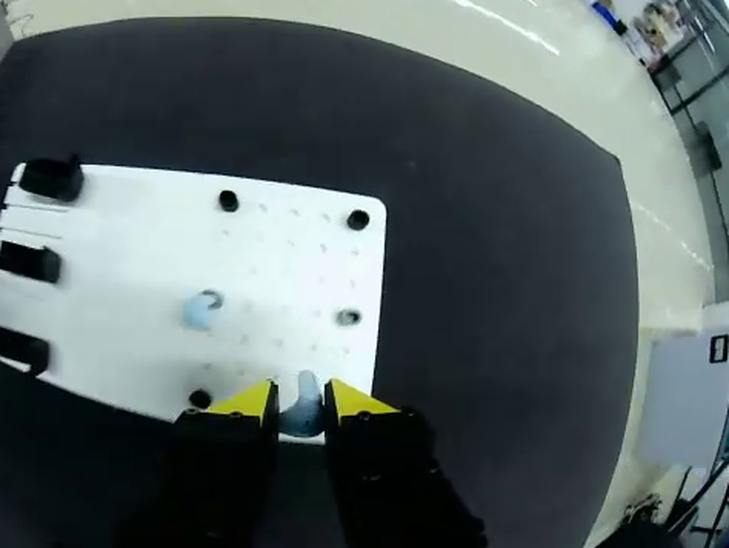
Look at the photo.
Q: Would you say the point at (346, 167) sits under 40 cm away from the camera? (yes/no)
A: yes
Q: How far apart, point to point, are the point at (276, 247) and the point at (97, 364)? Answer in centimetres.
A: about 13.9 cm
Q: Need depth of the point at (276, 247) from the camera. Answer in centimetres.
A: about 19.0 cm
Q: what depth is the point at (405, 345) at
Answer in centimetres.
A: about 20.7 cm
